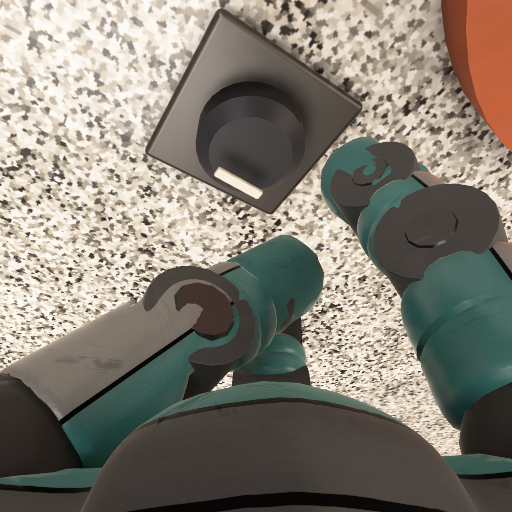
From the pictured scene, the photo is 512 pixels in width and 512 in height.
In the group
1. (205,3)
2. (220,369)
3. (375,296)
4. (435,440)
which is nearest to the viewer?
(220,369)

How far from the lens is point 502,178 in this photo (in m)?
0.298

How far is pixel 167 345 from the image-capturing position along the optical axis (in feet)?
0.236

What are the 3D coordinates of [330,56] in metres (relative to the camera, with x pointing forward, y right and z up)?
(0.237, 0.042, 0.111)

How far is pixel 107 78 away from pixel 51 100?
3.8cm

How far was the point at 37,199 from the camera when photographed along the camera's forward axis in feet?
0.996

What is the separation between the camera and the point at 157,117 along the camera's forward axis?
0.261 m

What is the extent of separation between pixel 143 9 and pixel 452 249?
0.697ft

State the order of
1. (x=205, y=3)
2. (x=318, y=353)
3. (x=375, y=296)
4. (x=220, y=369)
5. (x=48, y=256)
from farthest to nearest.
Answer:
(x=318, y=353), (x=375, y=296), (x=48, y=256), (x=205, y=3), (x=220, y=369)

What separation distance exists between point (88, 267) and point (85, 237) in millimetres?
35

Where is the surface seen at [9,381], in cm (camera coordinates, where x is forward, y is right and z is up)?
(6.2, -3.6, -1.9)

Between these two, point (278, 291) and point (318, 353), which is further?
point (318, 353)

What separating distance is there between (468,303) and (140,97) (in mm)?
235

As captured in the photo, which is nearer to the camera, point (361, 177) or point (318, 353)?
point (361, 177)

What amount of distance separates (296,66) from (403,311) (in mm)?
192

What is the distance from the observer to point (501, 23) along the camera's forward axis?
0.635ft

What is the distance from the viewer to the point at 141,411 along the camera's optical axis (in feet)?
0.213

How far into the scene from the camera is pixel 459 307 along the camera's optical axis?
0.066m

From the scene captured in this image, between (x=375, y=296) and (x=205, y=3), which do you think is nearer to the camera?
(x=205, y=3)

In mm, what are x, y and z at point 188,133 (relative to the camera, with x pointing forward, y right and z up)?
(260, -41, 75)

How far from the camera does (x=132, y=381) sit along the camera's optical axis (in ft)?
0.214

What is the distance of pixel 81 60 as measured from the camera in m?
0.236

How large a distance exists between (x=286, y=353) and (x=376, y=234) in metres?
0.056
